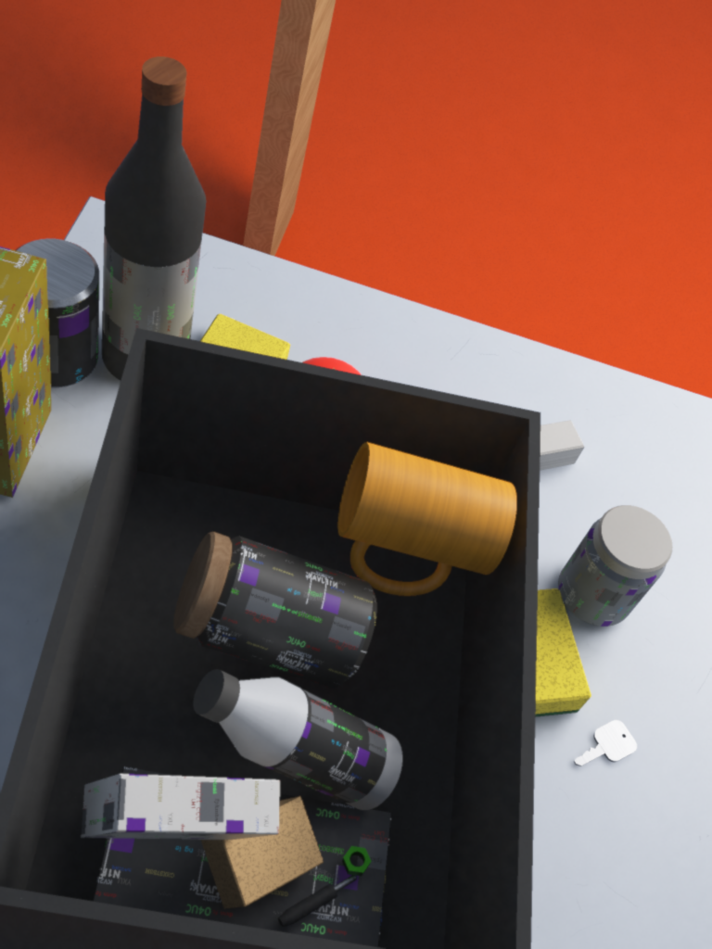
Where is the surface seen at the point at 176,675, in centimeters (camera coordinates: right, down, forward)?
(-13.4, 14.9, 87.1)

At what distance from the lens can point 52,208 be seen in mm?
2408

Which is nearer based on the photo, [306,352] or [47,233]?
[306,352]

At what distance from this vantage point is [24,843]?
71.3 cm

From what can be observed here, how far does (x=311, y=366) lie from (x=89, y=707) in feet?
0.96

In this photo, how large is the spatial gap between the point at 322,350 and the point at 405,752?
0.39 metres

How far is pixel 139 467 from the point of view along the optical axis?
96.0 cm

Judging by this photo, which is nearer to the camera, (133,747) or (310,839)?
(310,839)

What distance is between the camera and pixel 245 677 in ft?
2.89

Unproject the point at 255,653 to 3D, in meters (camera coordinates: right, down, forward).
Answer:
(-0.067, 0.120, 0.781)

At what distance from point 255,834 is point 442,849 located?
0.744 ft

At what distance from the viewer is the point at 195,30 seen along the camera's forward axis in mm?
2826

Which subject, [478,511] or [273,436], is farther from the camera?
[273,436]

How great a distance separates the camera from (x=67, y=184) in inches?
96.63

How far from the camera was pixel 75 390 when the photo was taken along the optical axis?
3.286 ft

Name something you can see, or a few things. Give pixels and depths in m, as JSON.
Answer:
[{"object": "bottle", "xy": [303, 737], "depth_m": 0.736}]

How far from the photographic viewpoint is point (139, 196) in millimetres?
853

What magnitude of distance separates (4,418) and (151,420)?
0.373ft
